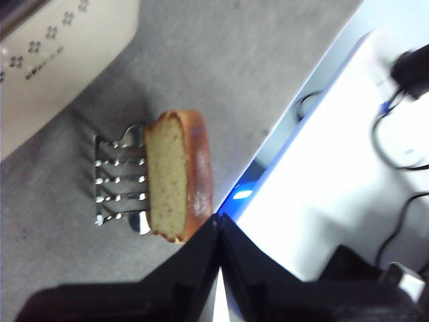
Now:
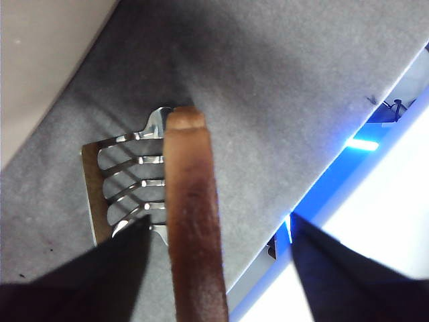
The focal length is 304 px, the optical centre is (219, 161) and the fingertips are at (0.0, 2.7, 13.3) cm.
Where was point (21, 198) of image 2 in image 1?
[4, 190]
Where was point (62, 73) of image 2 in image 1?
[74, 92]
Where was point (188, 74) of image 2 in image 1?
[156, 106]
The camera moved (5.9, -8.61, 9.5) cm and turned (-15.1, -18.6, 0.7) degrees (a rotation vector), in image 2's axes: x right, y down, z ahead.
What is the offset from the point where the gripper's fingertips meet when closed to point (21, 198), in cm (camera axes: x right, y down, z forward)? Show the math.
Match in image 1: (4, 190)
Lens distortion: small
Corrected for the turn = (4, 190) rotated by (15.1, 18.6, -0.7) degrees = (127, 112)
Shift in x = 127 - 21 = 106 px
Pixels from centre = 127 - 219 = -92 px
Depth = (focal length * move right - pixels from centre * move ahead) / shift = (304 * 5.9 - (-92) * 9.5) / 106 = (1793.6 - (-874)) / 106 = 2667.6 / 106 = 25.2 cm
Right of the camera = (x - centre x) * depth / focal length = (21 - 219) * 25.2 / 304 = -16.4 cm
Down from the camera = (y - centre y) * depth / focal length = (198 - 161) * 25.2 / 304 = 3.1 cm
Offset = (right, down, depth) - fingertips = (-16.4, 3.1, 25.2) - (0.0, 2.7, 13.3) = (-16.4, 0.4, 11.9) cm
Between the fingers? no
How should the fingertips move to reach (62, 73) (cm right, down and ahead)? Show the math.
Match in image 1: (74, 92)
Lens distortion: small
Corrected for the turn = (74, 92) rotated by (15.1, 18.6, -0.7) degrees = (173, 13)
Shift in x = 173 - 62 = 111 px
Pixels from centre = 173 - 219 = -46 px
Depth = (focal length * move right - pixels from centre * move ahead) / shift = (304 * 5.9 - (-46) * 9.5) / 111 = (1793.6 - (-437)) / 111 = 2230.6 / 111 = 20.1 cm
Right of the camera = (x - centre x) * depth / focal length = (62 - 219) * 20.1 / 304 = -10.4 cm
Down from the camera = (y - centre y) * depth / focal length = (73 - 161) * 20.1 / 304 = -5.8 cm
Offset = (right, down, depth) - fingertips = (-10.4, -5.8, 20.1) - (0.0, 2.7, 13.3) = (-10.4, -8.5, 6.8) cm
Between the fingers? no
